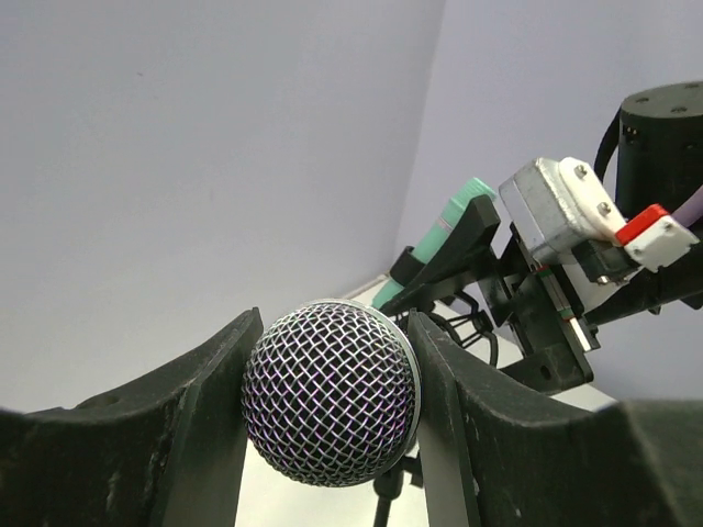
The microphone at (331,387) is approximately five centimetres in width.
